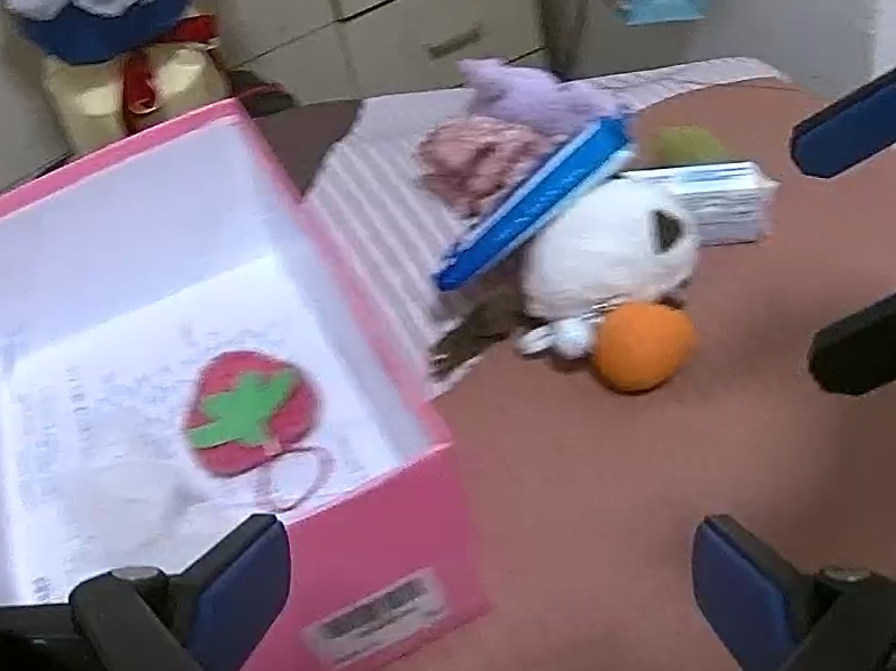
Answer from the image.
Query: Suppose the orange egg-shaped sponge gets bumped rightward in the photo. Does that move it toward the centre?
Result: no
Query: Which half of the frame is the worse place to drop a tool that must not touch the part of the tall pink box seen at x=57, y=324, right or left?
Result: left
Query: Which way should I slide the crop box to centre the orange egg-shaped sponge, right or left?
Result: right
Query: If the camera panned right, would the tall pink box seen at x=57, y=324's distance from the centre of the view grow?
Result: yes
